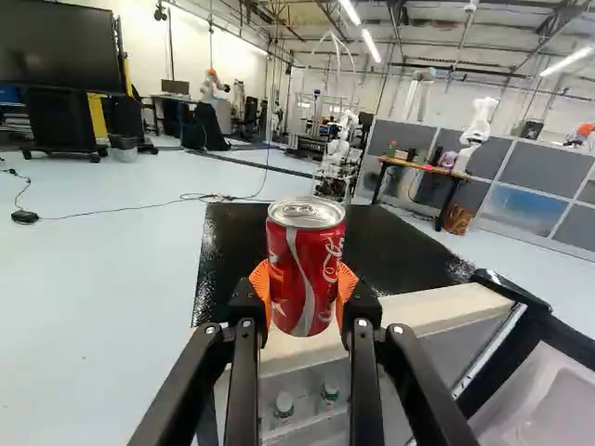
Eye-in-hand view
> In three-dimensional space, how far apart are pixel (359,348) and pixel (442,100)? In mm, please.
about 8663 mm
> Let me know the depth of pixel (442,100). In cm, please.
about 662.8 cm
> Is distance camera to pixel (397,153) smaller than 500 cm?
yes
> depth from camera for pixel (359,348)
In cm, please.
about 11.2 cm
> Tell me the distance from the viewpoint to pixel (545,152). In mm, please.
about 2508 mm
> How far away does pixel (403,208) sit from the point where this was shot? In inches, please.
about 134.3 in
